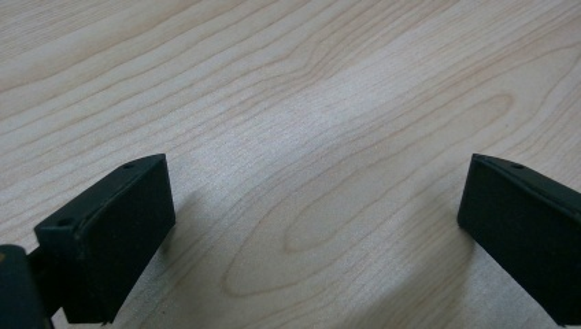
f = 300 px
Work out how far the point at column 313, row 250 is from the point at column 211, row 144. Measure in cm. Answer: Approximately 5.1 centimetres
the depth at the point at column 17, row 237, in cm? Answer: Approximately 9.4 centimetres
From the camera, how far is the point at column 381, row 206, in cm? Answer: Approximately 9.9 centimetres
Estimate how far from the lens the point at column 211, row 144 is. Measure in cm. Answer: Approximately 10.7 centimetres
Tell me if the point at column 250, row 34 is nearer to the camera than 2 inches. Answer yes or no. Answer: No
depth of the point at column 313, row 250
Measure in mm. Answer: Approximately 93 millimetres
